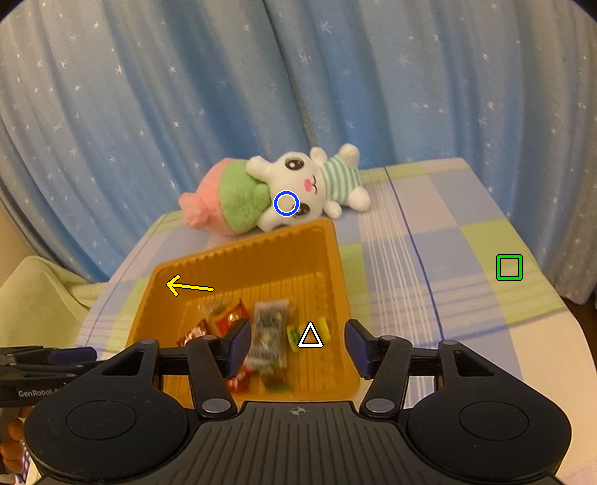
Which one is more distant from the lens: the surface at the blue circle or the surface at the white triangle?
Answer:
surface at the blue circle
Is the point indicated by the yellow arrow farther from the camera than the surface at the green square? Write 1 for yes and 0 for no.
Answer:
1
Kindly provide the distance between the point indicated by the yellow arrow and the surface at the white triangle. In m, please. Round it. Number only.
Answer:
0.23
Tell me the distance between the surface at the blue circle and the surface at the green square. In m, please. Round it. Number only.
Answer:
0.34
